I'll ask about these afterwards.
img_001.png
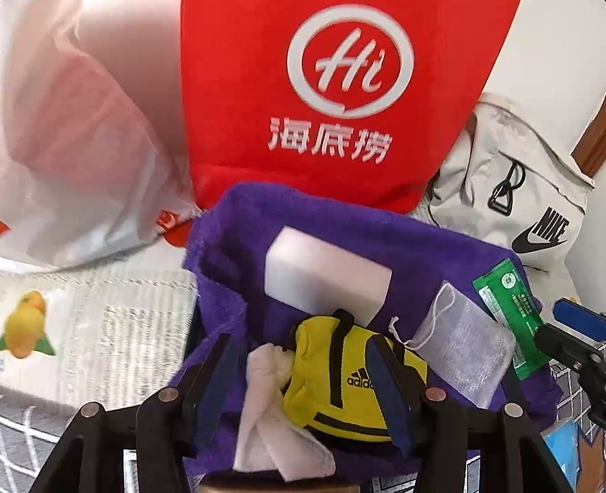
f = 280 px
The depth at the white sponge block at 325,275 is 173 millimetres.
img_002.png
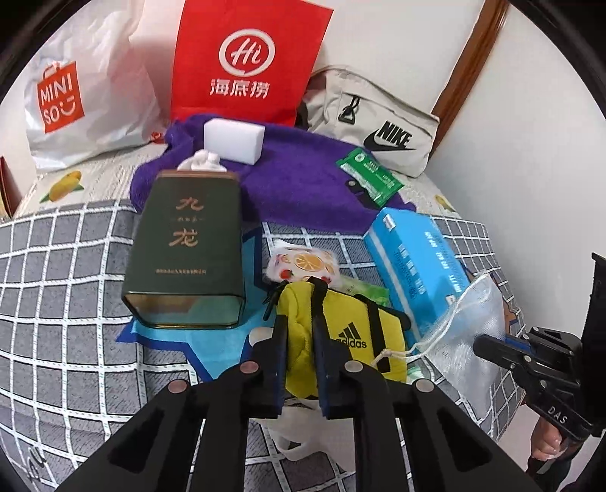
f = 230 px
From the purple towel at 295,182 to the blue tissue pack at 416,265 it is 194 millimetres.
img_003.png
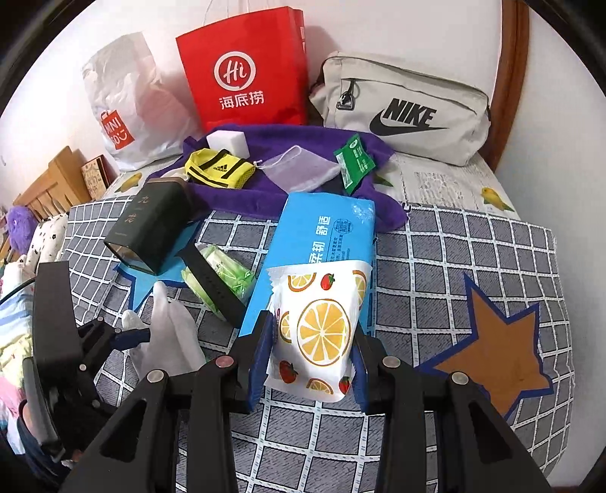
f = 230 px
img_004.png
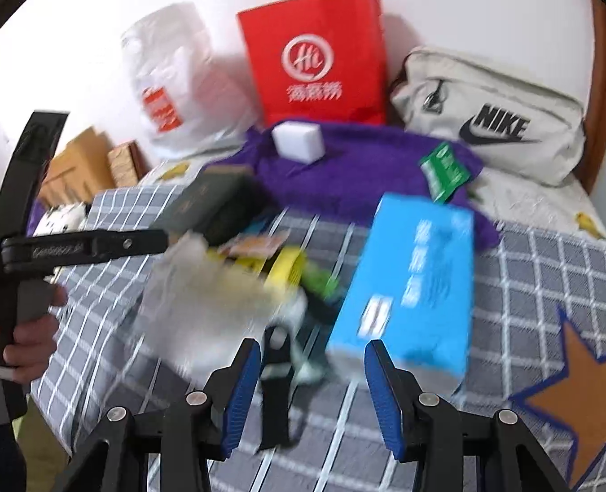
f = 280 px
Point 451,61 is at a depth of 318 millimetres.
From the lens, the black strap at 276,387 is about 158 millimetres away.
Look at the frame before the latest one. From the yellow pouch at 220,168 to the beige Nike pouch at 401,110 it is 316 millimetres.
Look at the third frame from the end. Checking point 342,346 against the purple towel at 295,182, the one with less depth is point 342,346.
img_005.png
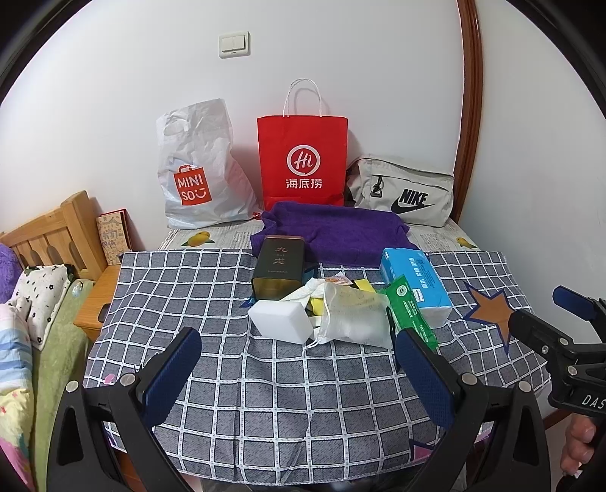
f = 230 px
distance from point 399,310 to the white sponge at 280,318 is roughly 173 millimetres
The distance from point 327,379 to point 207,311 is 227 millimetres.
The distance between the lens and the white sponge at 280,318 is 289 millimetres.
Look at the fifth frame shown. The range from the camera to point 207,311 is 373 millimetres.
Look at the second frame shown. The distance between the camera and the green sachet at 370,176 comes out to 351 millimetres.
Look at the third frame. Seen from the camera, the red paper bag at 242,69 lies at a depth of 309 millimetres.
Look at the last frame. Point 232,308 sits 380 millimetres from the camera.
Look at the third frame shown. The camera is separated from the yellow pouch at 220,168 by 324 millimetres.
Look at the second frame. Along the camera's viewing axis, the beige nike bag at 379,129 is 382 millimetres out.
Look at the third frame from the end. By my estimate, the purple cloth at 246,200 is 274 millimetres from the camera.
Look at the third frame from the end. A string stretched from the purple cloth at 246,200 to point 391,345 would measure 227 millimetres.
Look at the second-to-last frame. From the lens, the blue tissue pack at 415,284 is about 170 millimetres away.
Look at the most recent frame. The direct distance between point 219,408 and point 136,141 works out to 802 millimetres.
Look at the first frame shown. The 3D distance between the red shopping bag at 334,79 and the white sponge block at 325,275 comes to 132 millimetres.
